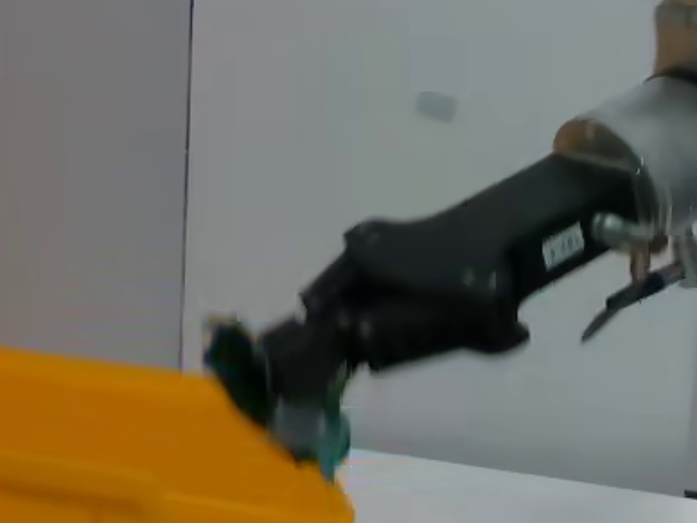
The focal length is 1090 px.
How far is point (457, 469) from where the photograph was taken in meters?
0.792

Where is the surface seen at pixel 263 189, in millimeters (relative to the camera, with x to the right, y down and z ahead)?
(-67, -57, 864)

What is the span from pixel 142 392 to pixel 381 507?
222 millimetres

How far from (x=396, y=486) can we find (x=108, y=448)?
253 millimetres

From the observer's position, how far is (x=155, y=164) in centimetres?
83.1

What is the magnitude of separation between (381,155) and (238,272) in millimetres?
152

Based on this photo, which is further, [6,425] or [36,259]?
[36,259]

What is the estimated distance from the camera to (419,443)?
2.819ft

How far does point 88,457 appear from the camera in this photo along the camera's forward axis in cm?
57.3

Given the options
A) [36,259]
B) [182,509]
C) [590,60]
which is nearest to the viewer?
[182,509]

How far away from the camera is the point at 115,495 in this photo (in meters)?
0.417

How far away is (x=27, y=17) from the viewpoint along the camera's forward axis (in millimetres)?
658

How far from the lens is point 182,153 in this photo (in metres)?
0.874

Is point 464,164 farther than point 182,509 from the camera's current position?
Yes

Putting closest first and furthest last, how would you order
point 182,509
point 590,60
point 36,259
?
point 182,509 < point 36,259 < point 590,60

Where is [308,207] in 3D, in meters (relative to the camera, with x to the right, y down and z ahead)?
(-0.032, -0.042, 0.856)

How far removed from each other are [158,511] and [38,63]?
1.168 feet

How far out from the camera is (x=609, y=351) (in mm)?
808

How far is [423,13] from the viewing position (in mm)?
809

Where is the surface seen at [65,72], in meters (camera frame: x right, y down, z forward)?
(-0.178, -0.120, 0.702)

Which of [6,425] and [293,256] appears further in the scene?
[293,256]

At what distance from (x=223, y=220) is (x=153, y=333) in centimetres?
10.4

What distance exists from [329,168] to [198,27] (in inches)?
5.92
